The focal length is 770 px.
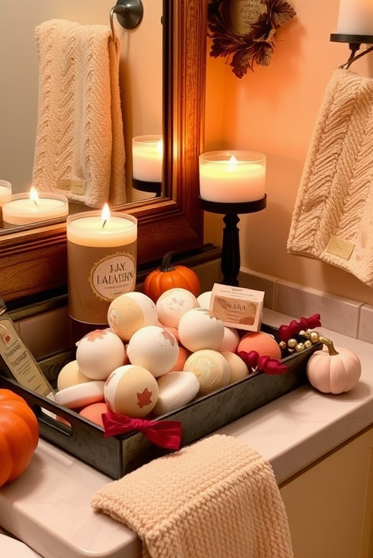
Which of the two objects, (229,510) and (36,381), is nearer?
(229,510)

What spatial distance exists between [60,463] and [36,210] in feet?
1.39

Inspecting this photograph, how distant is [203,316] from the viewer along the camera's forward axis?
1.06 m

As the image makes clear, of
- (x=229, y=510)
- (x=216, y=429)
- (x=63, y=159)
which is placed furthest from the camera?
(x=63, y=159)

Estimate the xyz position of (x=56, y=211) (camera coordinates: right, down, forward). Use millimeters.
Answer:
(-206, -107, 1216)

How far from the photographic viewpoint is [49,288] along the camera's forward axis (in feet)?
3.99

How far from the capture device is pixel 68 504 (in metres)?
0.85

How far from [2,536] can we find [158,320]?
1.26 ft

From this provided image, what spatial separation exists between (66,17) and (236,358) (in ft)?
1.89

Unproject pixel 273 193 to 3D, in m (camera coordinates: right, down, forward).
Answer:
(0.16, -0.16, 1.39)

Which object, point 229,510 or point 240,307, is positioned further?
point 240,307

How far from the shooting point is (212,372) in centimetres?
102

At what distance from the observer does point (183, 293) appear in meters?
1.13

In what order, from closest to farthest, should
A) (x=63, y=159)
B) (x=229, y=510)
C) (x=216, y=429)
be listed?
(x=229, y=510)
(x=216, y=429)
(x=63, y=159)

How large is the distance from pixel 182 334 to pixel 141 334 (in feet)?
0.32

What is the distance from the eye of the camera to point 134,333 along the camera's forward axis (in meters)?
1.02

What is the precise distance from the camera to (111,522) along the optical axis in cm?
82

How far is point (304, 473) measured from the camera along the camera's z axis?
3.50 feet

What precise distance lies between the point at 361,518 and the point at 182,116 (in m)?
0.73

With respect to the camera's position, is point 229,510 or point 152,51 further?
point 152,51

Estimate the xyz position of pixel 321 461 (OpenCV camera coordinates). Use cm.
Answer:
(19, 26, 110)

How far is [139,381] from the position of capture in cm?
92

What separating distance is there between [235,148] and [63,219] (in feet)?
1.27
